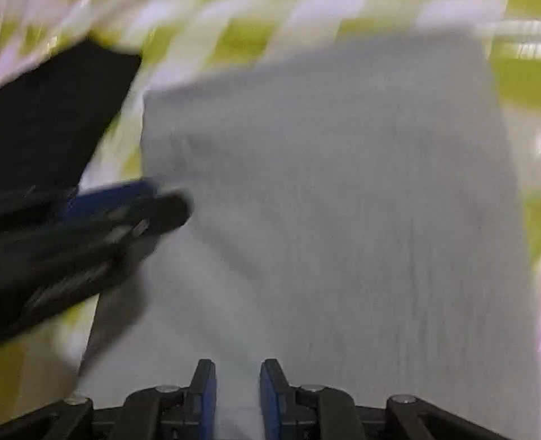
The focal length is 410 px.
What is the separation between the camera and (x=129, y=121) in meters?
0.348

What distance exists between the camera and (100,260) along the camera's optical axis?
14.8cm

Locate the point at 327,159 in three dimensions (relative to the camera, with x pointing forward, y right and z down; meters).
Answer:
(0.179, 0.025, -0.026)

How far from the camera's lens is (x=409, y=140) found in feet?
0.553

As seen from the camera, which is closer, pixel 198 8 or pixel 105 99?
pixel 105 99

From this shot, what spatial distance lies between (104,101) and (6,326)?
0.951 feet

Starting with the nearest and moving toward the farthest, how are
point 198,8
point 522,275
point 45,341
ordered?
1. point 522,275
2. point 45,341
3. point 198,8

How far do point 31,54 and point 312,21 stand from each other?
17.46 inches

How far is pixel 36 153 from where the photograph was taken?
1.084 feet

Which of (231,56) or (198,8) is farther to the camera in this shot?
(198,8)

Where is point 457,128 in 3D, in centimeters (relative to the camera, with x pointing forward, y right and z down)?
(17.0, 8.3, -4.2)

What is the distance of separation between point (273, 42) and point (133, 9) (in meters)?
0.245

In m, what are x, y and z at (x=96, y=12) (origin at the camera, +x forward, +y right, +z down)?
(0.474, -0.220, -0.282)

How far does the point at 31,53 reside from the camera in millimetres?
517

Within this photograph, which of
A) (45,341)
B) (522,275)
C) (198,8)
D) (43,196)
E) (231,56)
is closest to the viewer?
(522,275)

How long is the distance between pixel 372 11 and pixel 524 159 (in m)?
0.175

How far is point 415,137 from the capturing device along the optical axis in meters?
0.169

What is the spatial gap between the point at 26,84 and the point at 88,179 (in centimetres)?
16.1

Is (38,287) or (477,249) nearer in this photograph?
(38,287)

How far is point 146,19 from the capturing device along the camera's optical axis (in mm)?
438

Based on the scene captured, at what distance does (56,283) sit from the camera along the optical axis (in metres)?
0.131

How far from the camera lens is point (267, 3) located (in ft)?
1.188

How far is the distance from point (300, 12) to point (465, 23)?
14.1 centimetres
